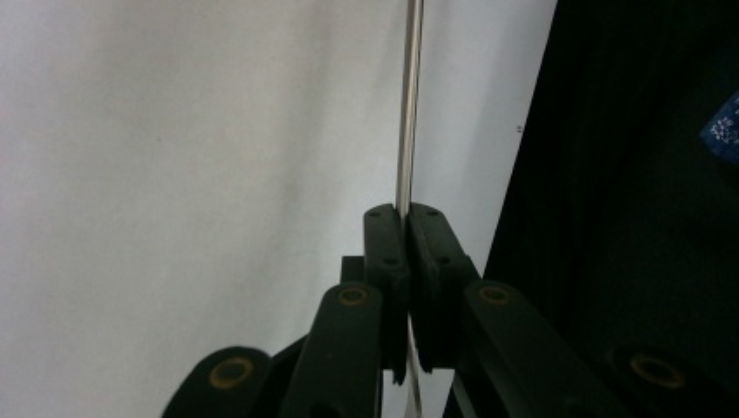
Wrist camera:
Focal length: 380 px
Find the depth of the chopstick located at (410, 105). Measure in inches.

4 in

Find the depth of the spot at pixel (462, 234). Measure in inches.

6 in

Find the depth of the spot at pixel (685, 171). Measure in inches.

7 in

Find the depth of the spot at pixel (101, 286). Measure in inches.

6 in

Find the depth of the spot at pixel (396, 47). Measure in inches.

6 in

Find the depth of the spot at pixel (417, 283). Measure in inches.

3 in

